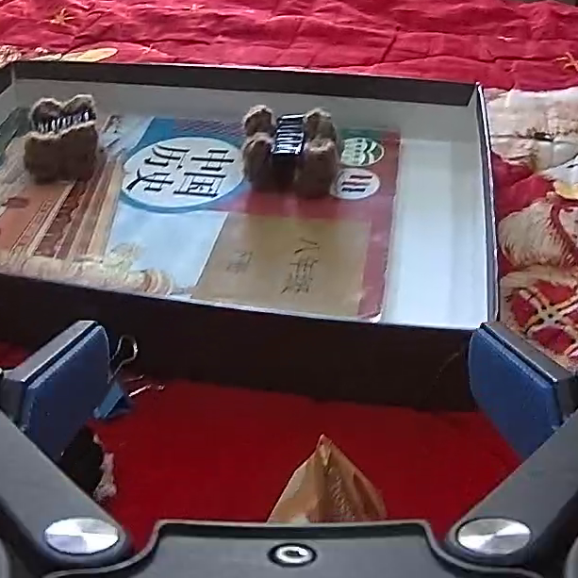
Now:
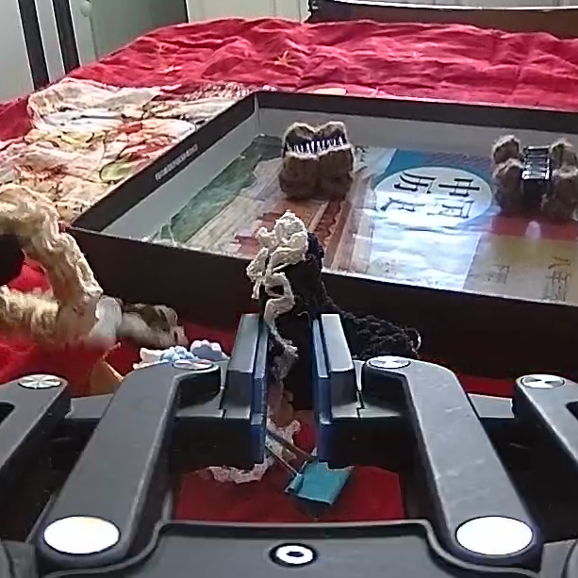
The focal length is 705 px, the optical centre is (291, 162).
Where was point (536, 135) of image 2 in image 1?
[299, 99]
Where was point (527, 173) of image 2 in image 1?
[277, 148]
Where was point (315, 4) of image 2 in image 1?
out of view
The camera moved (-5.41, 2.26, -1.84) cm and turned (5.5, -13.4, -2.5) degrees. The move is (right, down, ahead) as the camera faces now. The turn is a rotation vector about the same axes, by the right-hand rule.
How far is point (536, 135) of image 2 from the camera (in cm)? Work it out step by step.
Same point in image 1: (299, 99)
Lens distortion: too large to triangulate
Depth by eye ≈ 44.2 cm
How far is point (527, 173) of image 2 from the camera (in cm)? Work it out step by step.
Same point in image 1: (277, 148)
Lens distortion: too large to triangulate
Depth by eye ≈ 37.4 cm
